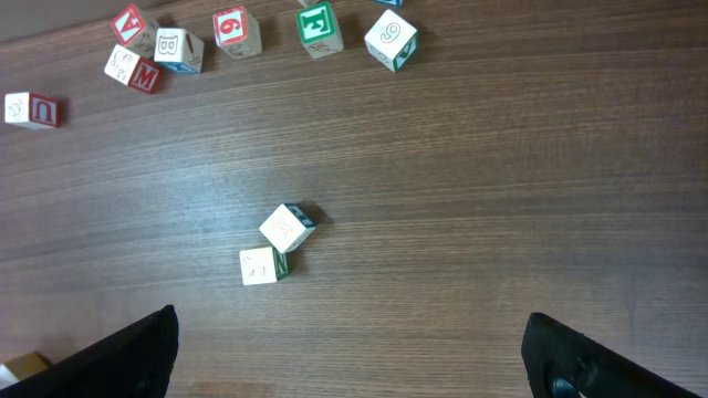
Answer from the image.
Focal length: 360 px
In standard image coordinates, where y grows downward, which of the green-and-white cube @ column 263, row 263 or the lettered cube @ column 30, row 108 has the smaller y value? the lettered cube
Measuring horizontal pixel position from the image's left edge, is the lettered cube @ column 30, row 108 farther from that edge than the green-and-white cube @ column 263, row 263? no
